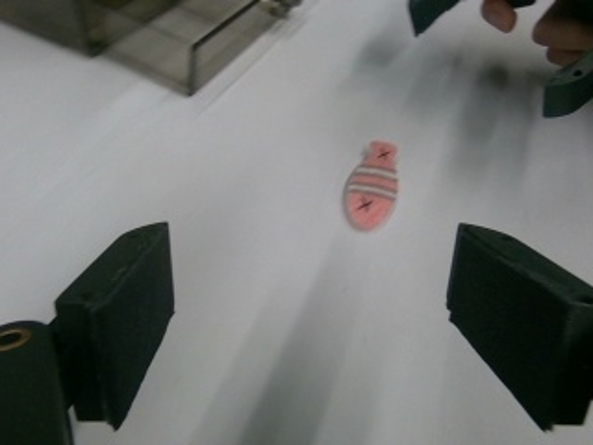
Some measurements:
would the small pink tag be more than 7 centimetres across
No
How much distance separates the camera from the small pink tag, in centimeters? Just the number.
20.7
